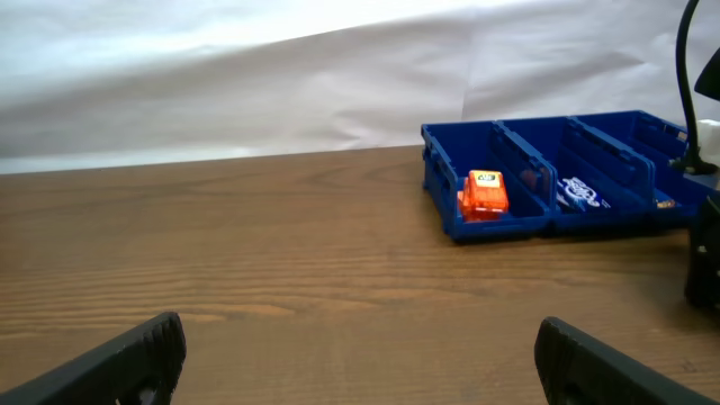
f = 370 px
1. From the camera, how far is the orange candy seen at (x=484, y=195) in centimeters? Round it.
The orange candy seen at (x=484, y=195) has a depth from the camera of 39 cm.
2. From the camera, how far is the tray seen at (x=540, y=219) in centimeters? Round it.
The tray seen at (x=540, y=219) has a depth from the camera of 37 cm.
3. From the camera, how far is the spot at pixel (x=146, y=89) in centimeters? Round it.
The spot at pixel (x=146, y=89) has a depth from the camera of 56 cm.
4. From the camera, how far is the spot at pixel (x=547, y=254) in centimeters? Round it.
The spot at pixel (x=547, y=254) has a depth from the camera of 37 cm.
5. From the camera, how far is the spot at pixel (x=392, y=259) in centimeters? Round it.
The spot at pixel (x=392, y=259) has a depth from the camera of 38 cm.
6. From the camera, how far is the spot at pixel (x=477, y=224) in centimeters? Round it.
The spot at pixel (x=477, y=224) has a depth from the camera of 37 cm.
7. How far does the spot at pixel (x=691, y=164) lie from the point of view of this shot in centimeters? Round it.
The spot at pixel (x=691, y=164) appears at a camera distance of 30 cm.
